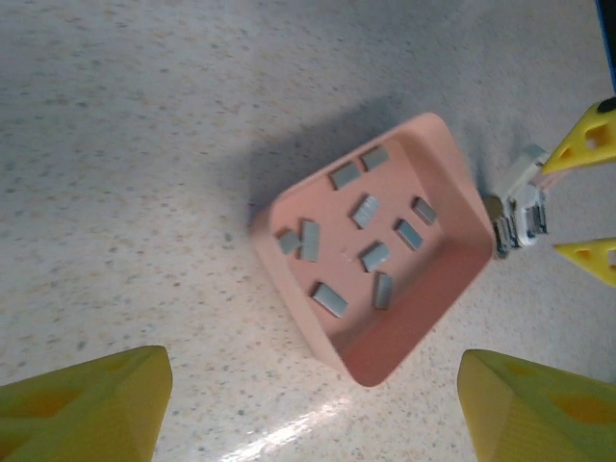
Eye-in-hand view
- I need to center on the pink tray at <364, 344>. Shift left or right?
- Right
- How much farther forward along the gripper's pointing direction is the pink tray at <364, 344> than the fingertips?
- About 13.7cm
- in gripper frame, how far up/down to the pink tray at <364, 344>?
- 12.3cm down
